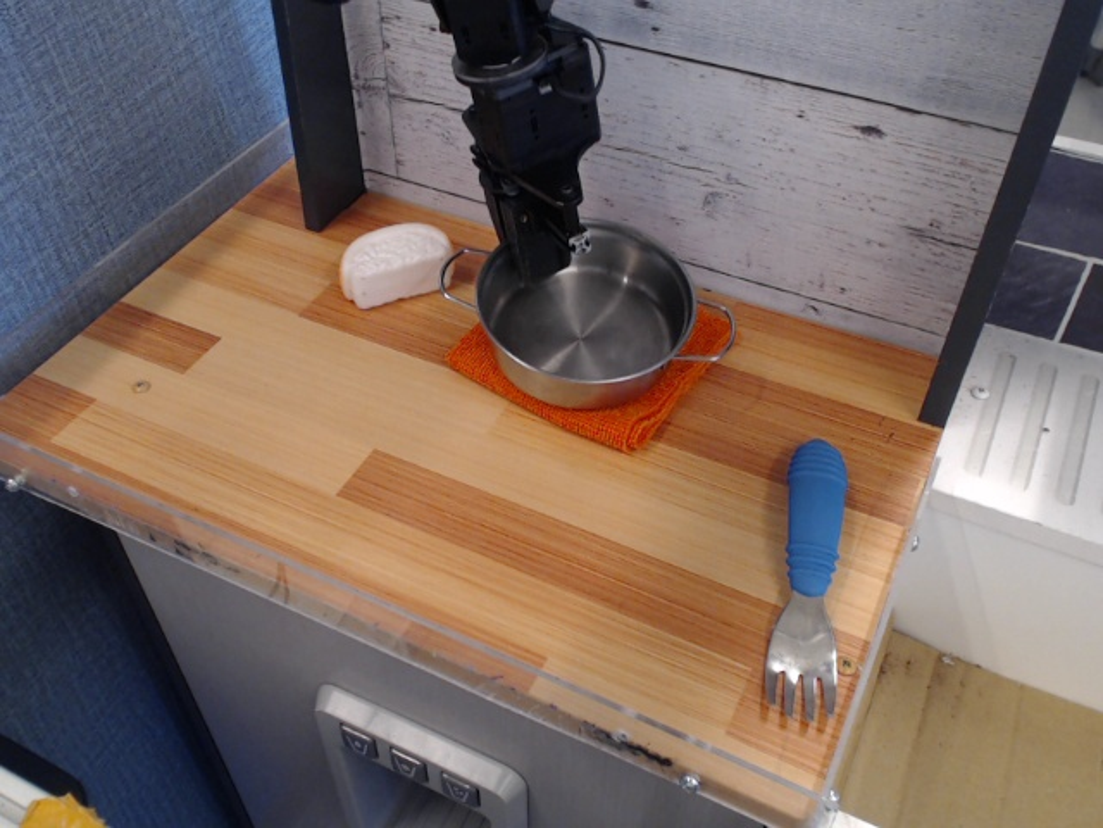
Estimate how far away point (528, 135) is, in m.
0.435
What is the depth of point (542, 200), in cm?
44.6
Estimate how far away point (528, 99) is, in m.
0.426
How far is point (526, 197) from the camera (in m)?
0.453
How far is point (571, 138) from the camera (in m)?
0.447
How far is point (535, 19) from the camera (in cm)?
41.1
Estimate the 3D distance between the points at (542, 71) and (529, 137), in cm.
2.7
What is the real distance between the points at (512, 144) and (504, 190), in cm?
4.2
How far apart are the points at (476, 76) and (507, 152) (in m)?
0.036
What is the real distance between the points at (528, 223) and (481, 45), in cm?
7.6
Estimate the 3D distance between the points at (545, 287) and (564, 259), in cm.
1.6
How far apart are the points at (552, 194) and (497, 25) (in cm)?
6.8
